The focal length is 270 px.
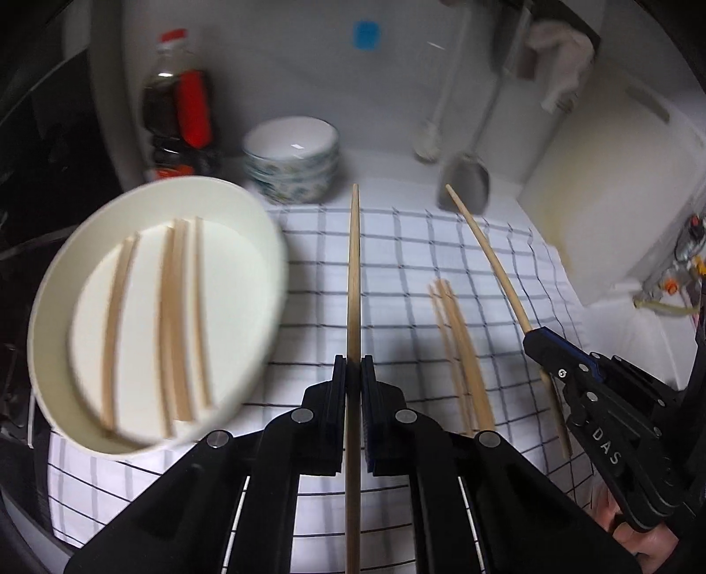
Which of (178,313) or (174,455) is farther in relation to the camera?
(178,313)

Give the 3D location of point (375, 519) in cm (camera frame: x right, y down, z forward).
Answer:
(1.8, 18.6, 16.7)

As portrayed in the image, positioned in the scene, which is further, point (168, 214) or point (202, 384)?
point (168, 214)

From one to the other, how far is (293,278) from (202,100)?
23.4 cm

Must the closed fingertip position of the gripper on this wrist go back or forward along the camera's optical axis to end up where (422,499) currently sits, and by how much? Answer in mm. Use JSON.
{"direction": "back", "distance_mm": 83}

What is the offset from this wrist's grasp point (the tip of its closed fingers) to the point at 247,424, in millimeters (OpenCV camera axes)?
(-90, 74, 68)

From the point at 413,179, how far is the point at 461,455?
0.45m

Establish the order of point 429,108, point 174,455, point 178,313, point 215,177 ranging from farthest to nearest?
point 429,108 > point 215,177 > point 178,313 > point 174,455

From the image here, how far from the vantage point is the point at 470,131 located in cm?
36.0

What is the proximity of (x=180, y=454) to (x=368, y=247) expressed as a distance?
29.8 cm

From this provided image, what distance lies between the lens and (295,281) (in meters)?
0.28

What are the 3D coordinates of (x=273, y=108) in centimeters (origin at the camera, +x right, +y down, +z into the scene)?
(-11.4, -26.7, 30.8)

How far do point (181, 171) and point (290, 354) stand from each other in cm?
25.1

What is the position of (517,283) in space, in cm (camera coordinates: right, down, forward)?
(23.7, -1.7, 33.9)

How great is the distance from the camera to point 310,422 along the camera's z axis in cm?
7.4

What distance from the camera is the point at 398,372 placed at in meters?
0.25

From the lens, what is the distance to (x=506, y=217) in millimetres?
436

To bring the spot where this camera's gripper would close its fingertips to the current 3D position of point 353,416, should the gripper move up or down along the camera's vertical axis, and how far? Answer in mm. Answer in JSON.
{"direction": "down", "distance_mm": 19}

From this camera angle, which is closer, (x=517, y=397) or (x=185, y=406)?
(x=185, y=406)

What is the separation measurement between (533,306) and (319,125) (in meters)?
0.38

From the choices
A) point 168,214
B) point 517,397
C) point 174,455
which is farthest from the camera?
point 168,214

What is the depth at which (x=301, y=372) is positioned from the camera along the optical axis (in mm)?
233

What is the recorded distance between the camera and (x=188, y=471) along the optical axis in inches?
1.99

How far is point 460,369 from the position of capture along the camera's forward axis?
0.839 ft

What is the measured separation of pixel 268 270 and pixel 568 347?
25.5cm

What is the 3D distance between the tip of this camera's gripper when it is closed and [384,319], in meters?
0.15

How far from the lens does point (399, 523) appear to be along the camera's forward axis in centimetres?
16.6
